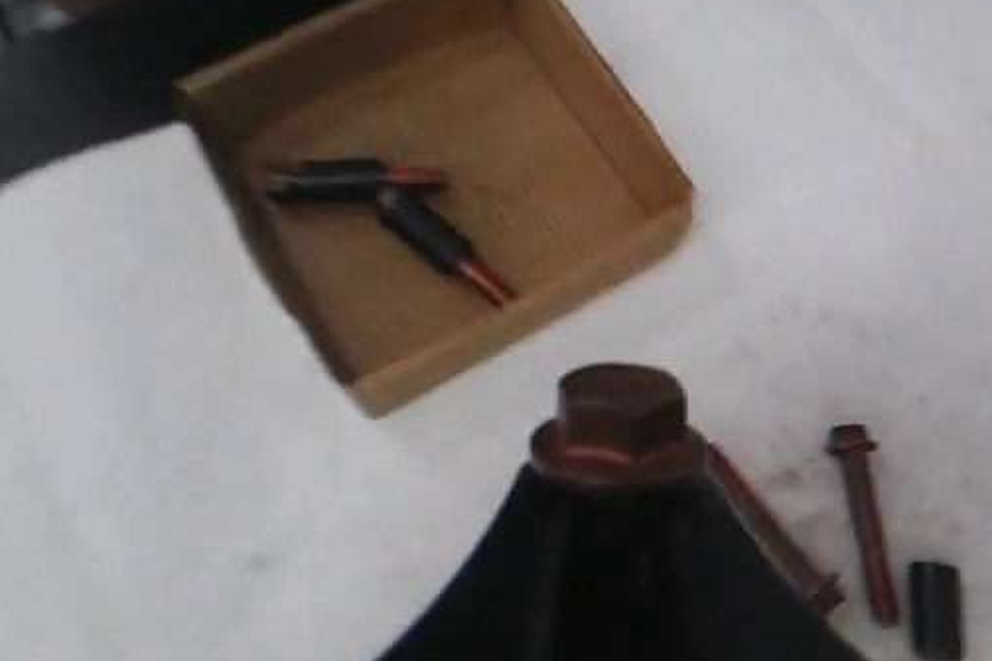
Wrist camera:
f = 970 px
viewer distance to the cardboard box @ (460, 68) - 0.47 m
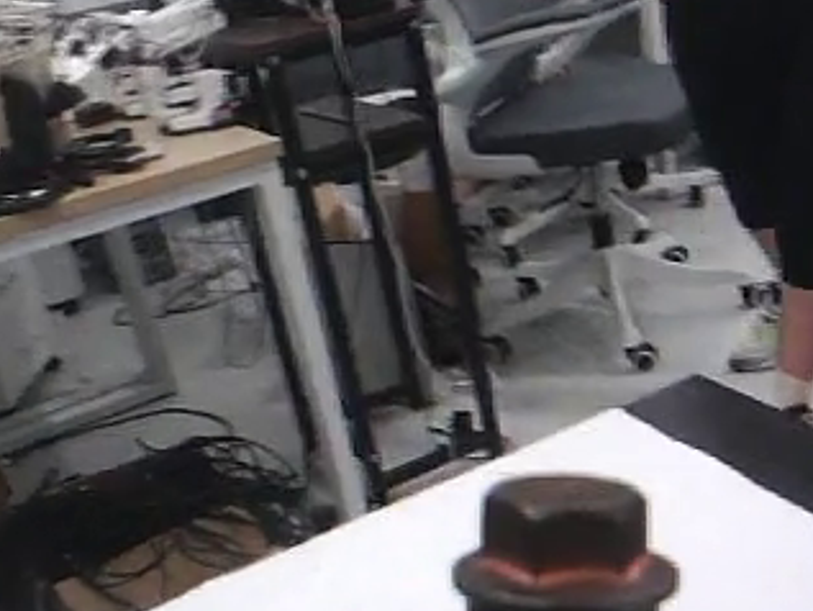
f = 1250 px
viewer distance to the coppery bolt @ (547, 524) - 0.11 m
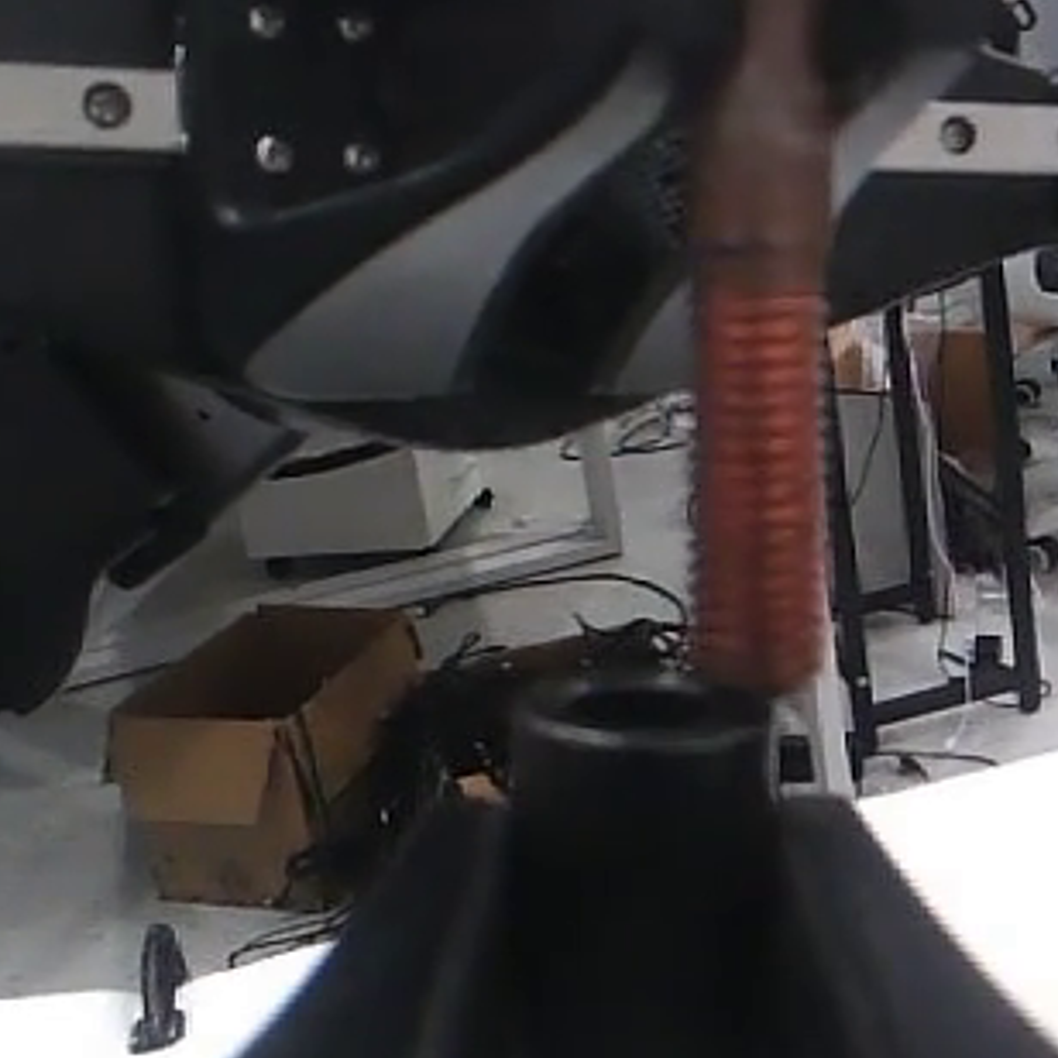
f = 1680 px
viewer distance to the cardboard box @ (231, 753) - 2.12 m
